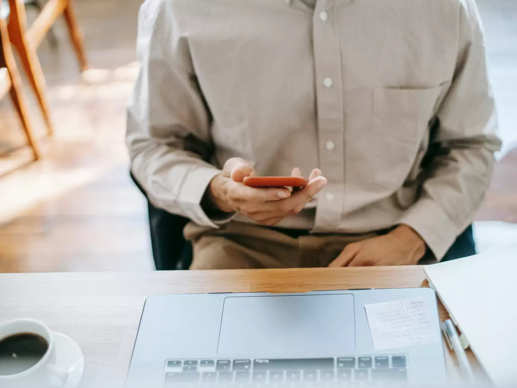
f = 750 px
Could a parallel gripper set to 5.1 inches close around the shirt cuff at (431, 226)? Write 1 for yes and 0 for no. 1
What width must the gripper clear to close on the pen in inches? 0.5 inches
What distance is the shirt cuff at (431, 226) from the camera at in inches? 47.5 inches
